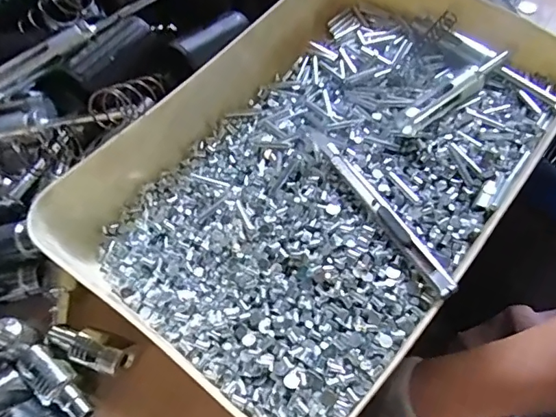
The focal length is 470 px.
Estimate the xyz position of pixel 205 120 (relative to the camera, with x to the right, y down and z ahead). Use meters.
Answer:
(-0.050, -0.064, 0.356)

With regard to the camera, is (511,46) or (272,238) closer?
(272,238)

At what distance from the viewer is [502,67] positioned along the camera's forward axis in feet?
1.085

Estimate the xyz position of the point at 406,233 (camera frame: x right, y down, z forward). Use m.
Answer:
(0.072, 0.014, 0.253)

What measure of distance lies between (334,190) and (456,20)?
0.176m

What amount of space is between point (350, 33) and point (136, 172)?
0.206 m

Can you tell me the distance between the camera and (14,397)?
0.961 ft

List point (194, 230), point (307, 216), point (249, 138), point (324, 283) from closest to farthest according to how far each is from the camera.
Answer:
point (324, 283), point (307, 216), point (194, 230), point (249, 138)

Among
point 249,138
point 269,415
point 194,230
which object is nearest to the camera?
point 269,415

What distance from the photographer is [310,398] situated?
227 mm

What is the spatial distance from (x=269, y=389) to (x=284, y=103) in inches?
8.59

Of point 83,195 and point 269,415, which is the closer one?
point 269,415

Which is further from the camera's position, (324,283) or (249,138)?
(249,138)

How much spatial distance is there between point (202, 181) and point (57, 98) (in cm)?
11.8

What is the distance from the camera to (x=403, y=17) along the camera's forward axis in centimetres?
38.4

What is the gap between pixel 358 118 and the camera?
333 mm

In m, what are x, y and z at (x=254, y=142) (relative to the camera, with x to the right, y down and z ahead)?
(-0.015, -0.048, 0.347)

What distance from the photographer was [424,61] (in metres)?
0.358

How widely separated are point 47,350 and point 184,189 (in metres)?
0.125

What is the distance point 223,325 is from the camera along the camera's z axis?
26.2cm

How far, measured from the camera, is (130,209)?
13.34 inches

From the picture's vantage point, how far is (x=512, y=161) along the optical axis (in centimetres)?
28.4

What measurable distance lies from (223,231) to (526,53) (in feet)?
0.849
